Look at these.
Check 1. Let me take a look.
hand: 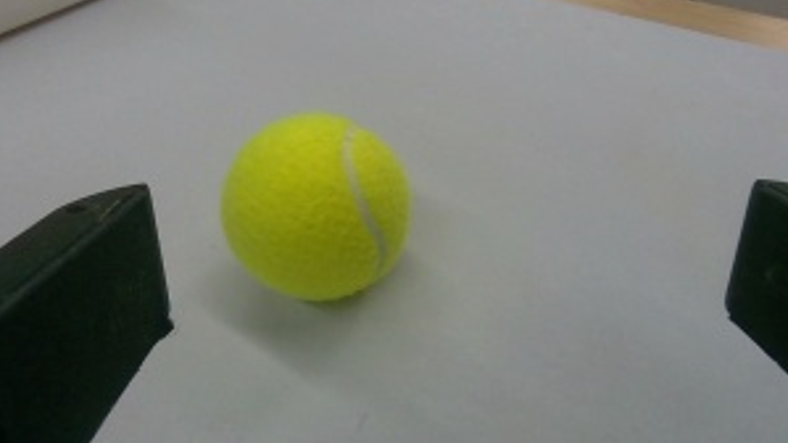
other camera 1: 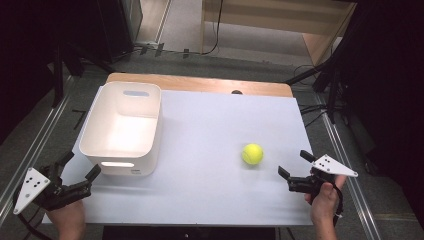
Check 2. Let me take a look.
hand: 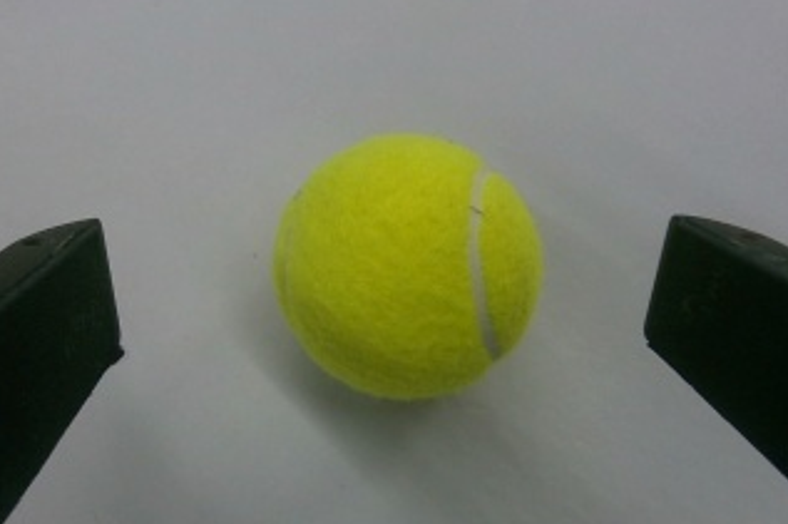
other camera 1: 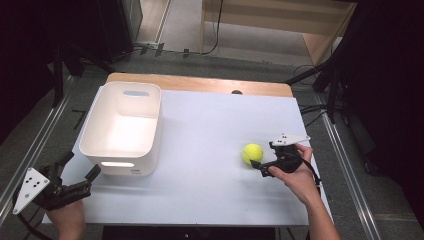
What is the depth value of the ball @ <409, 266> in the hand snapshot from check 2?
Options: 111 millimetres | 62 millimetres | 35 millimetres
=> 111 millimetres
